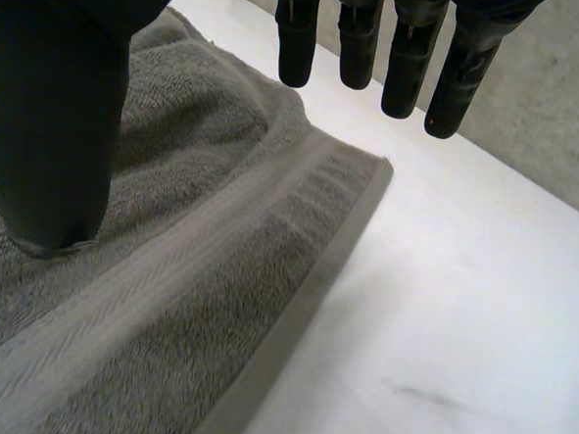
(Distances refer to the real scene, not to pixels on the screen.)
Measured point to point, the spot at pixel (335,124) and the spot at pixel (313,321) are 0.305 m apart.
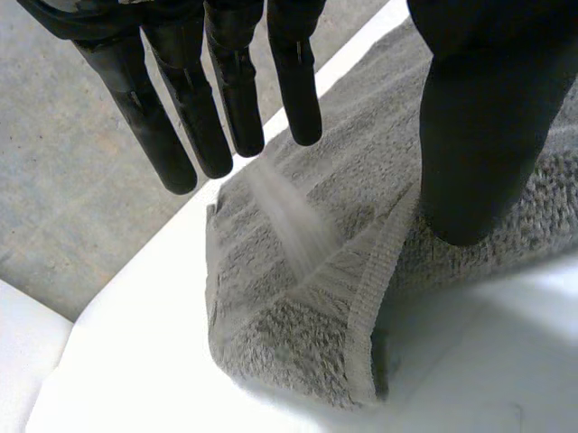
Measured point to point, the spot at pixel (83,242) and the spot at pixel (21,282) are 0.108 m apart.
